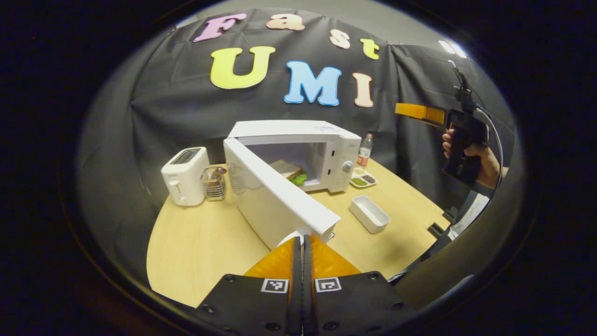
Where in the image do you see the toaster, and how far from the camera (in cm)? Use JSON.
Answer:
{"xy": [185, 175], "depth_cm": 38.9}

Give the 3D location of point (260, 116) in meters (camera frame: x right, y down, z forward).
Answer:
(-0.195, -0.329, 0.724)

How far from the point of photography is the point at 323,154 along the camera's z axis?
0.518m

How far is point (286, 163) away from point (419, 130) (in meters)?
1.029

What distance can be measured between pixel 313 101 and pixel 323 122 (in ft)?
0.846

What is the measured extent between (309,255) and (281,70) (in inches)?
34.38

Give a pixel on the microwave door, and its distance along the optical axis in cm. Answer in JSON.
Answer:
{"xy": [275, 196], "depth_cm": 18.2}

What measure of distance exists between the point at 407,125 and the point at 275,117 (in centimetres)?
94.6

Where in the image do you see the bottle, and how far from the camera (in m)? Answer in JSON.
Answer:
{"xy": [364, 150], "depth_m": 0.735}

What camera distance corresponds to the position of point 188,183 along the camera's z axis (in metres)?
0.406

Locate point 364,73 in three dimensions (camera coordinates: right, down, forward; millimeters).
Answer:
(457, -769, 740)

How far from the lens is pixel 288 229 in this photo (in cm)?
18.2

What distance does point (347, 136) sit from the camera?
0.467m

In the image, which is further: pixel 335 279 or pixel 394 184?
pixel 394 184

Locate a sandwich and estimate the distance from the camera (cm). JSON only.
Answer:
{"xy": [289, 171], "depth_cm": 58.2}

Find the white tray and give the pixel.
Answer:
(369,213)

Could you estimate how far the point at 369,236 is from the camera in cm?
39.5

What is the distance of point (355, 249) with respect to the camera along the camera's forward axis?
1.162 feet

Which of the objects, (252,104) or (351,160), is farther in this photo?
(252,104)

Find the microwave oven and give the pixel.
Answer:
(298, 154)

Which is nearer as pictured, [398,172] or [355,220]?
[355,220]

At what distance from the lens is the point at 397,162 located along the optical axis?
1.060m

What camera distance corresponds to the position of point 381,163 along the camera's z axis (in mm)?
1093
